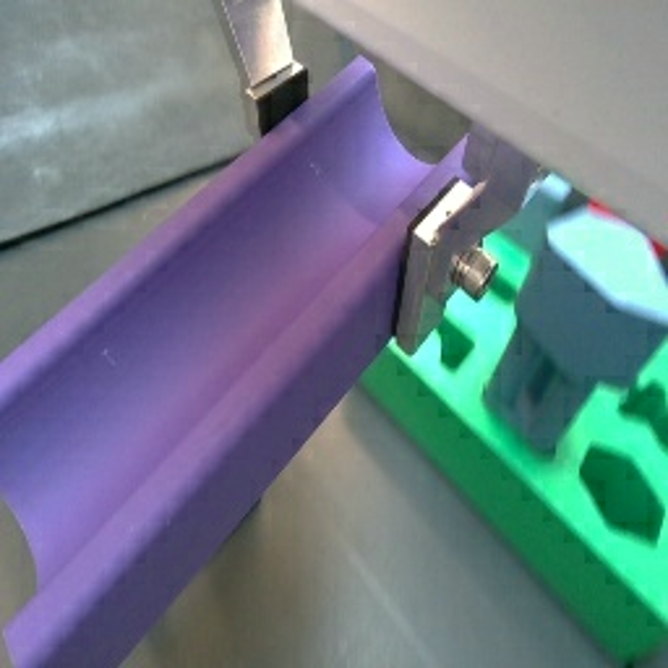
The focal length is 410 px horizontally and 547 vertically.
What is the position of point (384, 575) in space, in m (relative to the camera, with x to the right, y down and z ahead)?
(0.037, 0.115, 0.257)

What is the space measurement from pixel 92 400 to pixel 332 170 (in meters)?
0.097

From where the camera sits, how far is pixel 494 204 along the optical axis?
105 millimetres

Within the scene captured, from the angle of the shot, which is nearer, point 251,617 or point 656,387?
point 251,617

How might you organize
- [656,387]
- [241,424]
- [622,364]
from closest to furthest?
1. [241,424]
2. [622,364]
3. [656,387]

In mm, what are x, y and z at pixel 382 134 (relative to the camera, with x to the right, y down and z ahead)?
(21, -57, 156)

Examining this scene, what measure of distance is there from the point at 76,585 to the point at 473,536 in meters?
0.255

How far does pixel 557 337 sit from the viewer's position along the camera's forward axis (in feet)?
0.706

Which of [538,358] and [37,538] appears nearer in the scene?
[37,538]

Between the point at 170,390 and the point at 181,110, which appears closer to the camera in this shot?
the point at 170,390

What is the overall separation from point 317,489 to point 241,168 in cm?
19.0

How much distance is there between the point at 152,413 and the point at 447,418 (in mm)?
211

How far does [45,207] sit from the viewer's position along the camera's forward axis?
14.91 inches

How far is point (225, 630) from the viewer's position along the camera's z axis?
229 millimetres

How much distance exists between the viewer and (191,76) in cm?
46.9

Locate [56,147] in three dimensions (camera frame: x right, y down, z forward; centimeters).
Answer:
(-26.0, -13.5, 38.7)

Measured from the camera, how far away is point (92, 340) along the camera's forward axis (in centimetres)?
11.9

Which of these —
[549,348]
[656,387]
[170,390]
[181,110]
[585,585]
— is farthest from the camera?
[181,110]

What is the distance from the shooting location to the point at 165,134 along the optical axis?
44.6 cm

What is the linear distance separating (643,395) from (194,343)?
1.130 feet

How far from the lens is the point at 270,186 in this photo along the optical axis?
0.140 m

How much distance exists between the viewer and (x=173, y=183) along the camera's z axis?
0.453m

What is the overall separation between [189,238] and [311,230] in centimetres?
4.1
